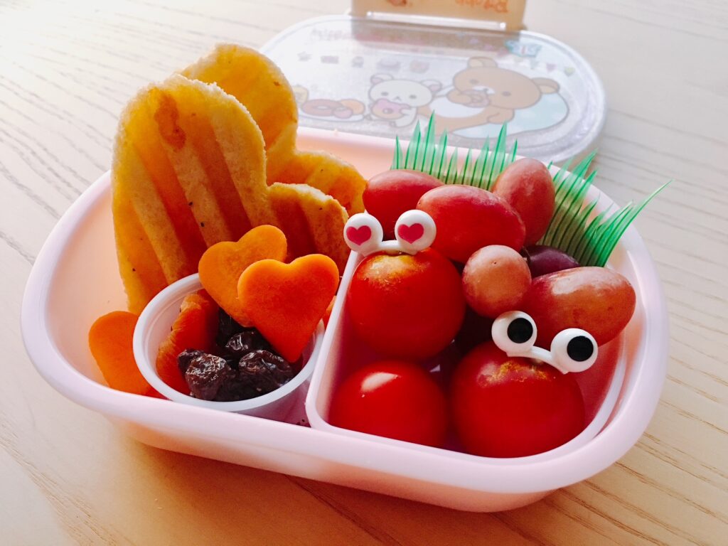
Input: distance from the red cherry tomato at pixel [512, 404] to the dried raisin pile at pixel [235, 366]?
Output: 6.8 cm
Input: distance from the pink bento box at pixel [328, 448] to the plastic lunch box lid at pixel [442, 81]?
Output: 18.6 cm
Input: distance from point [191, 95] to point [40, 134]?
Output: 11.9 cm
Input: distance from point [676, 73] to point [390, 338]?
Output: 20.2 cm
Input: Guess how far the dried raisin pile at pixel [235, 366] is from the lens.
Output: 22.2 cm
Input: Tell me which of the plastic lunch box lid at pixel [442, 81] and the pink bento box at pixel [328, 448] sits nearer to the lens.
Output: the pink bento box
